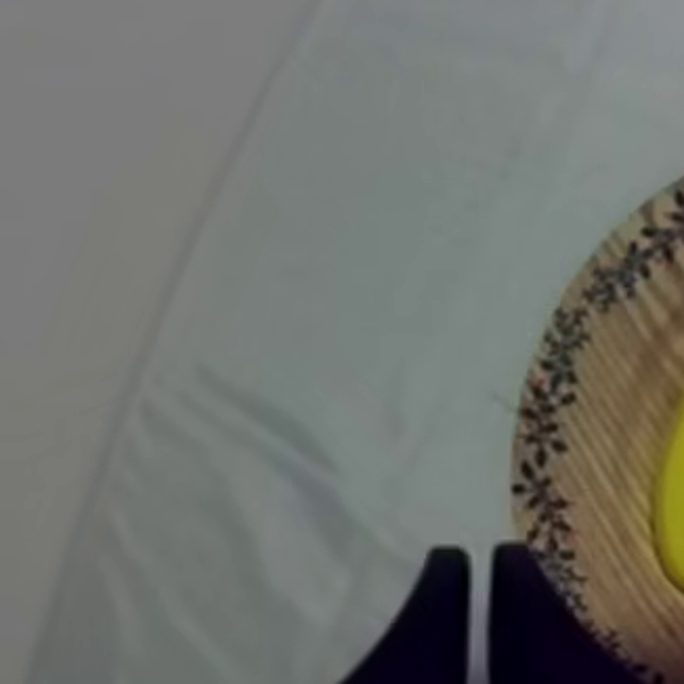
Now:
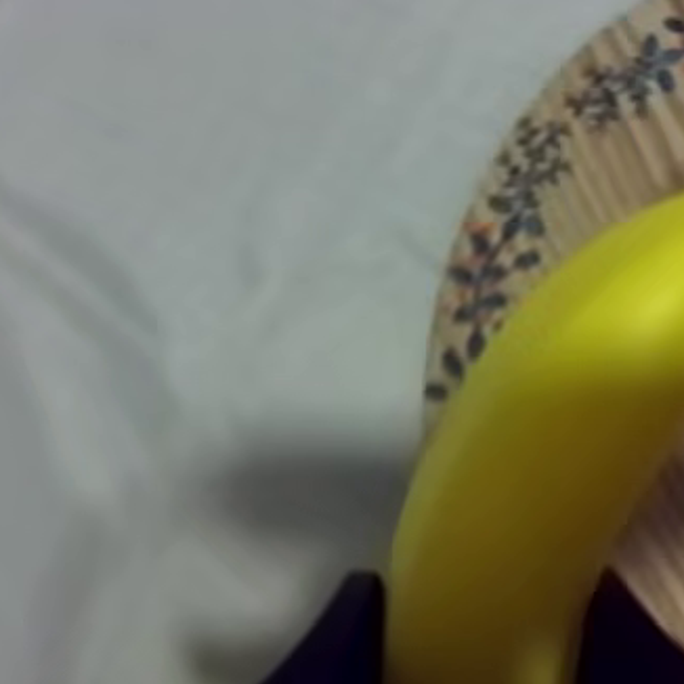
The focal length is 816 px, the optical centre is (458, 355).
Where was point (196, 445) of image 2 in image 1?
[366, 547]
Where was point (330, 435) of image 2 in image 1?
[456, 530]
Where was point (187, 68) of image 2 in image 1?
[341, 291]
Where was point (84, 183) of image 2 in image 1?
[275, 374]
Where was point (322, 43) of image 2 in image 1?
[429, 269]
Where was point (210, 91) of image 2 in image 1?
[358, 307]
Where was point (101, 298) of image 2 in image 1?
[294, 453]
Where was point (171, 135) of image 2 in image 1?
[334, 338]
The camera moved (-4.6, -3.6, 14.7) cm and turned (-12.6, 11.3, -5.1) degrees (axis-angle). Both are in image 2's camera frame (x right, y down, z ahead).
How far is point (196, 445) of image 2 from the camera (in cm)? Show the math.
In image 1: (366, 547)
Lens distortion: too large to triangulate
Depth by eye ≈ 31.8 cm
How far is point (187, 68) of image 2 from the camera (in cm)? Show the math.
In image 1: (341, 291)
Lens distortion: too large to triangulate
Depth by eye ≈ 31.9 cm
